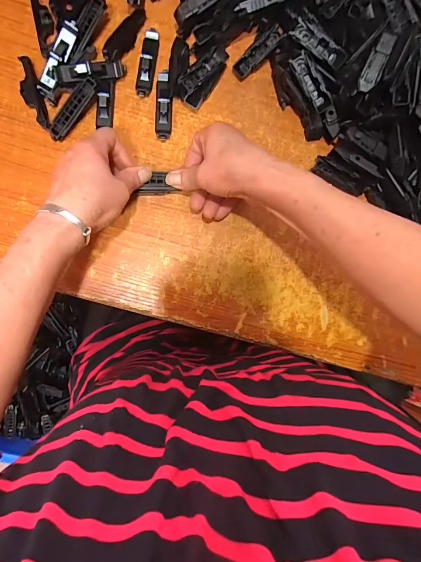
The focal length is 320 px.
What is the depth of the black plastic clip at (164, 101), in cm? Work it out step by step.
Edge pixels: (165, 70), (163, 140)
Physical span ≈ 8.2 cm
Span in pixels = √((165 - 163)² + (140 - 70)²) = 70 px
Distance = focal length · physical span / span in pixels = 320 · 8.2 / 70 = 37.5 cm
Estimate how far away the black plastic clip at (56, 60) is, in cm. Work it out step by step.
Edge pixels: (73, 20), (48, 101)
Physical span ≈ 9.3 cm
Span in pixels = √((73 - 48)² + (101 - 20)²) = 85 px
Distance = focal length · physical span / span in pixels = 320 · 9.3 / 85 = 35.0 cm
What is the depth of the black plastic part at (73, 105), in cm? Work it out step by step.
Edge pixels: (93, 80), (53, 139)
Physical span ≈ 8.0 cm
Span in pixels = √((93 - 53)² + (139 - 80)²) = 71 px
Distance = focal length · physical span / span in pixels = 320 · 8.0 / 71 = 36.1 cm
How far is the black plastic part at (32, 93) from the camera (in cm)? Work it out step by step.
Edge pixels: (19, 56), (44, 129)
Physical span ≈ 8.7 cm
Span in pixels = √((44 - 19)² + (129 - 56)²) = 77 px
Distance = focal length · physical span / span in pixels = 320 · 8.7 / 77 = 36.2 cm
